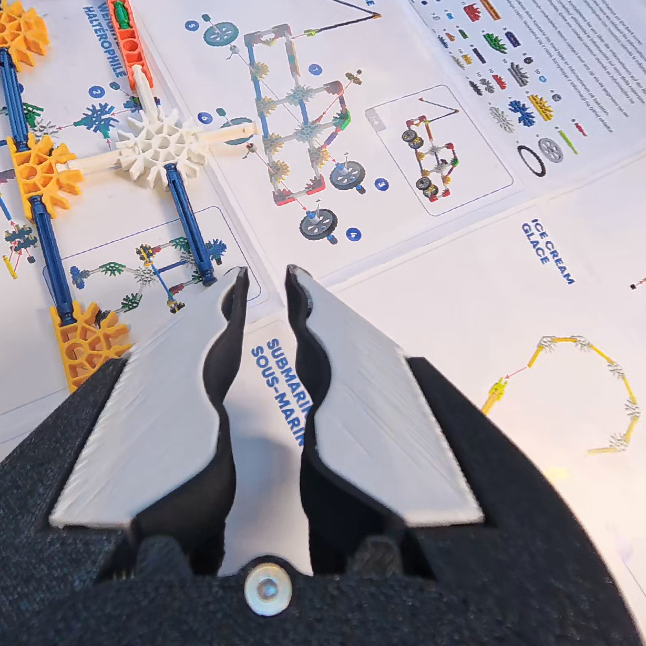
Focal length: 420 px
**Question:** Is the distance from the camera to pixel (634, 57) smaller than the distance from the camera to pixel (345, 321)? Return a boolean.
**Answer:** False

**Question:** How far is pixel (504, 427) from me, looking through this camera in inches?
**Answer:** 7.1 inches

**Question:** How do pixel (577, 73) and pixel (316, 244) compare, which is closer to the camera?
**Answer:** Pixel (316, 244)

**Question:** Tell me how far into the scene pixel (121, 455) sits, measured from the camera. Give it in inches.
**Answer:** 2.7 inches

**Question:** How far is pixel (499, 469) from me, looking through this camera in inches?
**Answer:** 3.0 inches

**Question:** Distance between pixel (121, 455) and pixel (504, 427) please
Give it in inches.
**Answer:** 6.1 inches

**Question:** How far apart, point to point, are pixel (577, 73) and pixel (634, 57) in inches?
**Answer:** 1.6 inches

